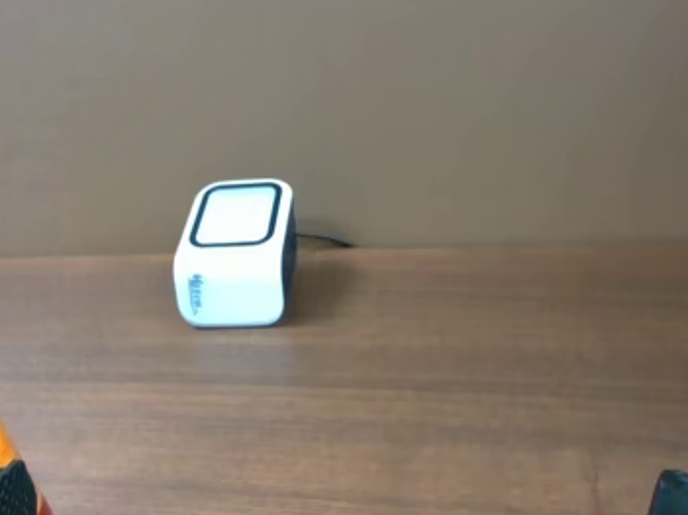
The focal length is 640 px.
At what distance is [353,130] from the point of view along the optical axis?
1.957 feet

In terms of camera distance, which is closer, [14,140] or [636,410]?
[636,410]

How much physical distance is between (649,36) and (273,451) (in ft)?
1.46

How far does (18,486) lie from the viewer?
0.296 feet

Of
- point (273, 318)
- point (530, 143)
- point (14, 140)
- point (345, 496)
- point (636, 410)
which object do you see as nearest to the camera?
point (345, 496)

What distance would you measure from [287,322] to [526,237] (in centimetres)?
25.5

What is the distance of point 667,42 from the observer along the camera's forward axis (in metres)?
0.53

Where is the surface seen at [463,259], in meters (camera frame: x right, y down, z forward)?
(0.112, 0.002, 0.601)

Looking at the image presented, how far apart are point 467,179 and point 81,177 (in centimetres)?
39.4

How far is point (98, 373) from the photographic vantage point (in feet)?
1.57

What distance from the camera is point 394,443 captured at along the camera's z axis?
1.248 ft

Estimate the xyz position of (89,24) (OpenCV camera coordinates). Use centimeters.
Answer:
(-23.6, -21.6, 58.8)

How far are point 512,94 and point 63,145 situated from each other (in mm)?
444

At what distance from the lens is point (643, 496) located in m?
0.33

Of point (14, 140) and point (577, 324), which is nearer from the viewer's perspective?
point (577, 324)

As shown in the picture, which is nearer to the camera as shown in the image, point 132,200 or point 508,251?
point 508,251

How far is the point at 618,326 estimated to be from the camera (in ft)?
1.56

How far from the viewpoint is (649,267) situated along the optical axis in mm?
551

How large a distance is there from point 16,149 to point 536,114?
51.9 cm

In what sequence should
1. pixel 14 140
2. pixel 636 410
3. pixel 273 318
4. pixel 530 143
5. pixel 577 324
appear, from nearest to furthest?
pixel 636 410, pixel 577 324, pixel 273 318, pixel 530 143, pixel 14 140

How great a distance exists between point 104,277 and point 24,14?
0.26m

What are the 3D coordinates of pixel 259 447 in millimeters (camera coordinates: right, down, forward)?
(-52, 116, 387)

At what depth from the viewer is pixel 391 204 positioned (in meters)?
0.62
